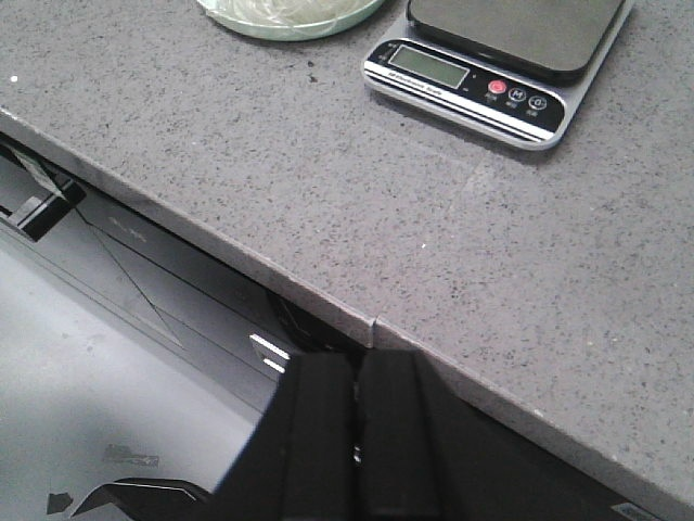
Operator: Which has the larger depth value, point (364,238) or point (140,60)?
Robot: point (140,60)
Operator: Work out how far the scale at pixel (499,65) is from the camera's viewpoint. Use metres. Digits only.
Robot: 0.375
